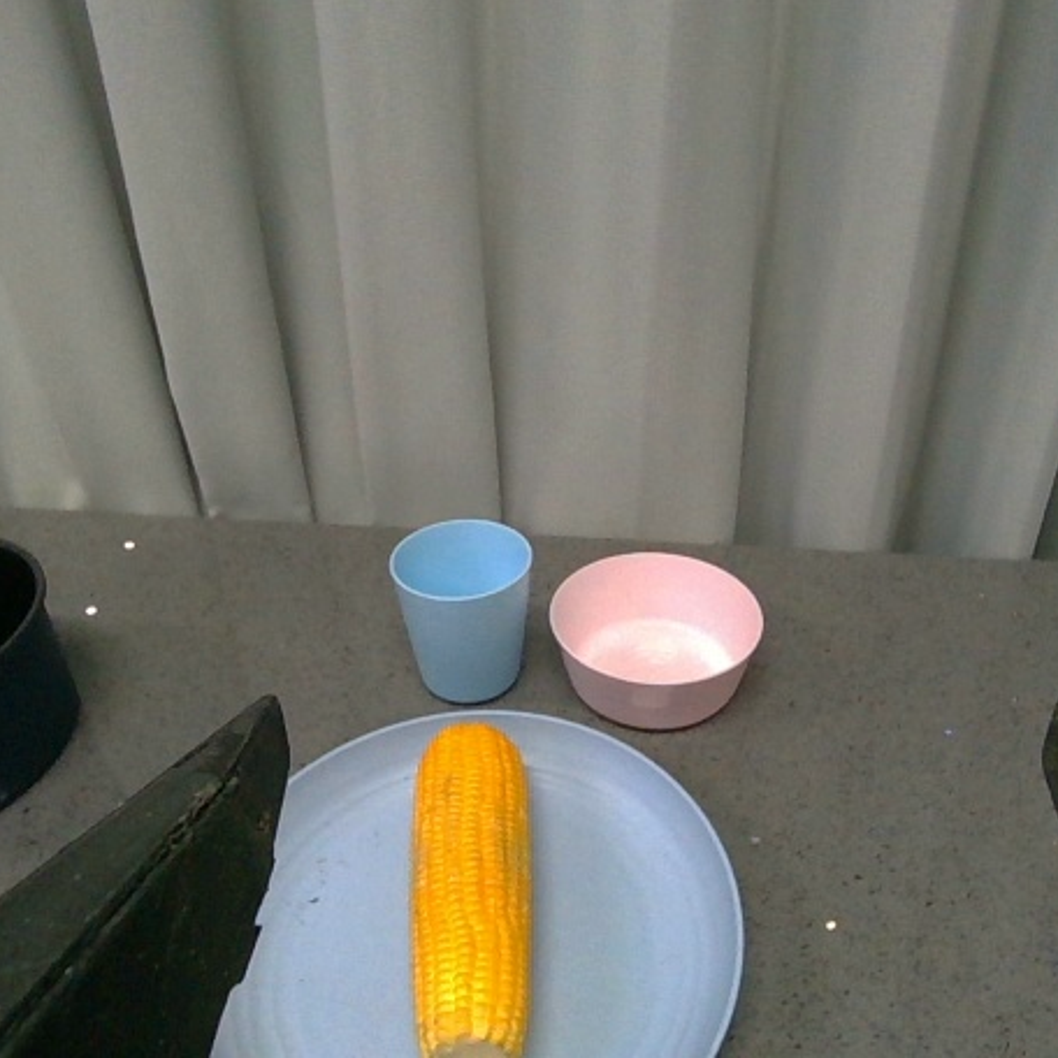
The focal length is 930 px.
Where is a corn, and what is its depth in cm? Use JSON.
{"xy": [472, 885], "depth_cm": 36.6}
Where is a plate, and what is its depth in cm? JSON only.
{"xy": [629, 919], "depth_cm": 39.9}
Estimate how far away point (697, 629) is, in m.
0.568
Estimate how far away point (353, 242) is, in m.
0.561
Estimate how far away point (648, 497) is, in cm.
65.9
